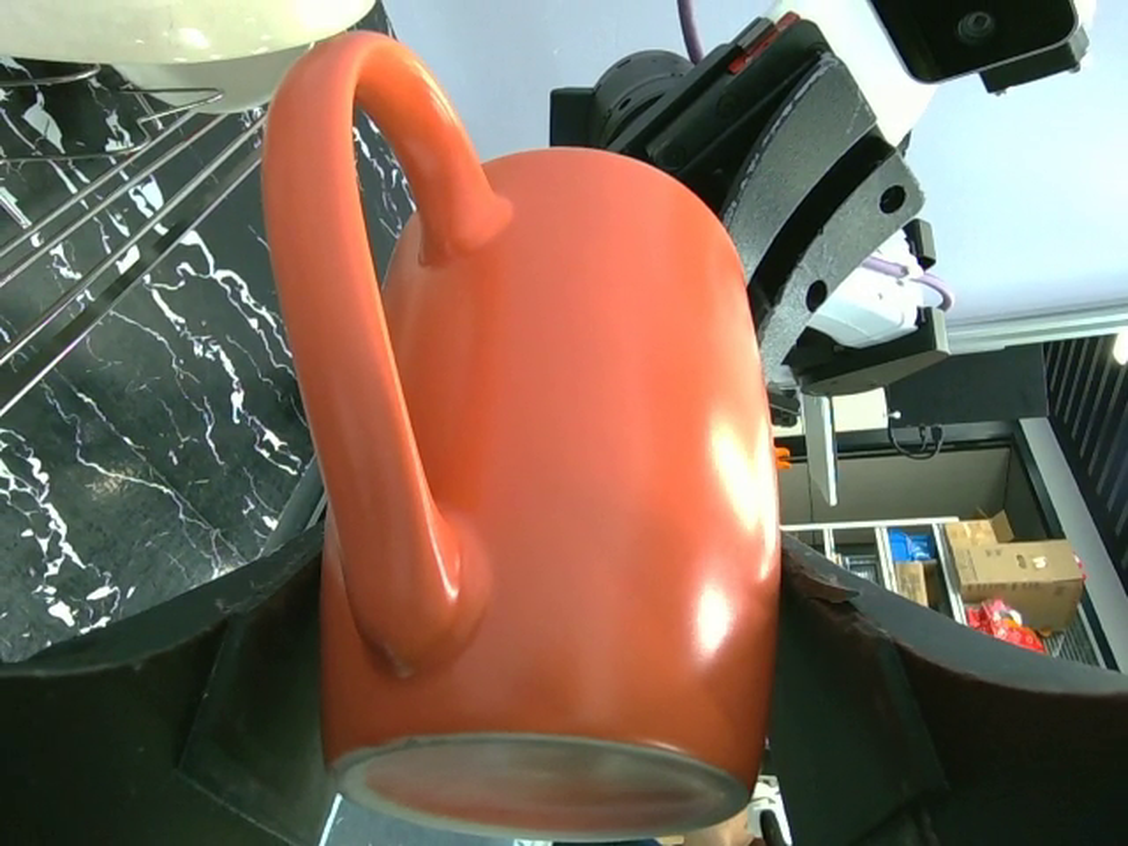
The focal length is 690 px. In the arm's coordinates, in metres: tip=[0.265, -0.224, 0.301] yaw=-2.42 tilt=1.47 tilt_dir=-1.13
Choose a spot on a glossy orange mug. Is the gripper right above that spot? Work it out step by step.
Glossy orange mug: pixel (541, 427)
Going straight down, the gripper lands: left of the picture
Gap right in the picture ≈ -0.059 m (as if seen from straight overhead; perspective puts the point's pixel right of the landing spot)
Gap up in the picture ≈ -0.004 m
Picture right, in the arm's axes = (cos(yaw), sin(yaw)) = (cos(-2.42), sin(-2.42)) = (-0.751, -0.661)
Picture up, in the arm's axes = (-sin(yaw), cos(yaw)) = (0.661, -0.751)
Move = gap right × picture right + gap up × picture up = -0.059 × (-0.751, -0.661) + (-0.004) × (0.661, -0.751) = (0.042, 0.042) m
New position = tip + move = (0.265, -0.224) + (0.042, 0.042) = (0.307, -0.182) m
Distance to move = √(0.042² + 0.042²) = 0.059 m
Lined up (within 0.02 m)? 0.059 ≥ 0.02, so no
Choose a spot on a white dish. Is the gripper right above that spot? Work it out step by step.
White dish: pixel (60, 30)
Going straight down, the gripper lands: left of the picture
Gap right in the picture ≈ -0.067 m (as if seen from straight overhead; perspective puts the point's pixel right of the landing spot)
Gap up in the picture ≈ 0.124 m
Picture right, in the arm's axes = (cos(yaw), sin(yaw)) = (cos(-2.42), sin(-2.42)) = (-0.751, -0.661)
Picture up, in the arm's axes = (-sin(yaw), cos(yaw)) = (0.661, -0.751)
Move = gap right × picture right + gap up × picture up = -0.067 × (-0.751, -0.661) + 0.124 × (0.661, -0.751) = (0.132, -0.049) m
New position = tip + move = (0.265, -0.224) + (0.132, -0.049) = (0.397, -0.273) m
Distance to move = √(0.132² + (-0.049)²) = 0.141 m
Lined up (within 0.02 m)? 0.141 ≥ 0.02, so no
